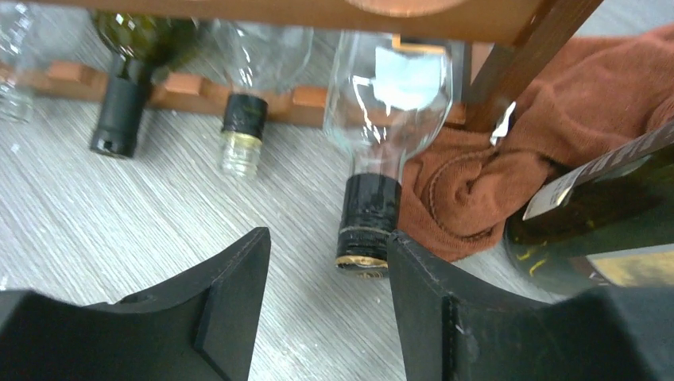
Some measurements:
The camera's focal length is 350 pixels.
Q1. From the camera's view, would pushing the dark bottle at (150,41) on its right side make it slide toward the wine bottle at (268,49)?
A1. No

Q2. For 'the gripper does not have the dark bottle at (150,41) on its ___ side' to be inaccurate in the camera view, which word goes in the blank, left or right?
A2. Left

